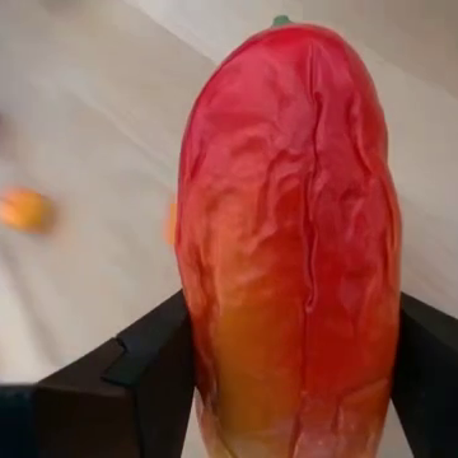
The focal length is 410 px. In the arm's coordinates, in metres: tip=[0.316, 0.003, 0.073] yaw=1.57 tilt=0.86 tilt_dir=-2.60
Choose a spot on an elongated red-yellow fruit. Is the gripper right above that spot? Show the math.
Elongated red-yellow fruit: pixel (288, 214)
Spot straight below the gripper: (283, 300)
Gap right in the picture ≈ 0.018 m
Gap up in the picture ≈ 0.009 m
Picture right, in the arm's axes = (cos(yaw), sin(yaw)) = (cos(1.57), sin(1.57)) = (0.001, 1.000)
Picture up, in the arm's axes = (-sin(yaw), cos(yaw)) = (-1.000, 0.001)
Move = gap right · picture right + gap up · picture up = 0.018 · (0.001, 1.000) + 0.009 · (-1.000, 0.001) = (-0.009, 0.018) m
Goal = tip + move = (0.316, 0.003) + (-0.009, 0.018) = (0.307, 0.021) m
Distance to move = √((-0.009)² + 0.018²) = 0.02012 m
Lined up (within 0.02 m)? 0.02012 ≥ 0.02, so no
